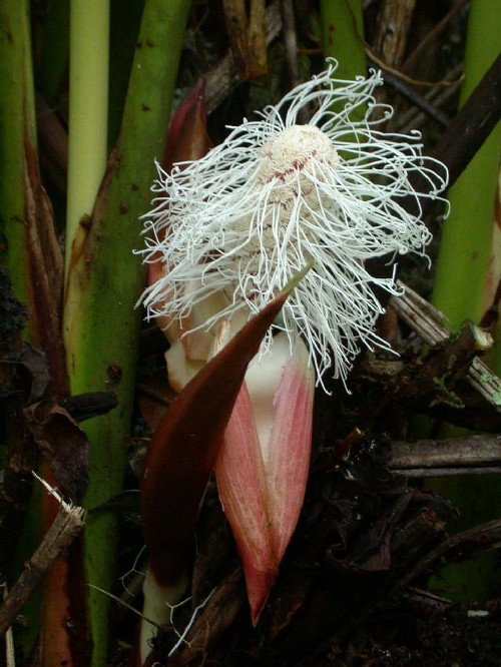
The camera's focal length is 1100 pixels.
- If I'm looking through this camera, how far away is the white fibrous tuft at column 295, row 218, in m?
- Around 0.397 metres.
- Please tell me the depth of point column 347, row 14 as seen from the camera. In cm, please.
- Roughly 47.5 centimetres from the viewpoint.
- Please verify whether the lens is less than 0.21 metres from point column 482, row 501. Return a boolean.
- false
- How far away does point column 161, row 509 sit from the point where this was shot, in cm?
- Estimated at 38.5 centimetres.
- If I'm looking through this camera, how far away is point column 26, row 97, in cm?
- Around 43.7 centimetres.
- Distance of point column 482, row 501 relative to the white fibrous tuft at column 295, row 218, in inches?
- I'd say 5.7 inches.
